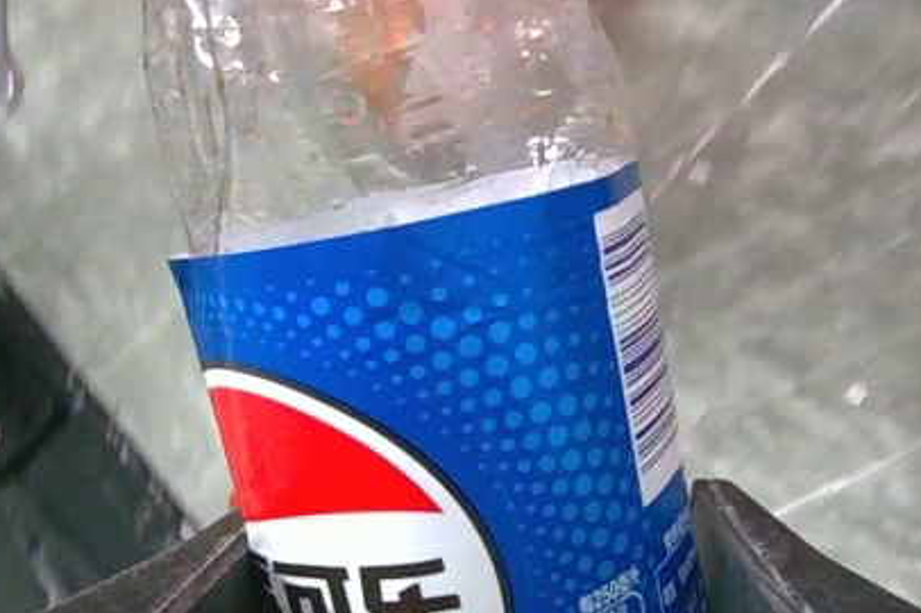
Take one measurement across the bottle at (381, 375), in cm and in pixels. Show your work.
Physical size: about 5.0 cm
Edges: (212, 402), (660, 333)
Apparent size = sqrt((660 - 212)^2 + (402 - 333)^2) = 453 px
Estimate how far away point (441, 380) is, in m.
0.099
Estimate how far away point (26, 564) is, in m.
0.434
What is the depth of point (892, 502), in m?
0.349
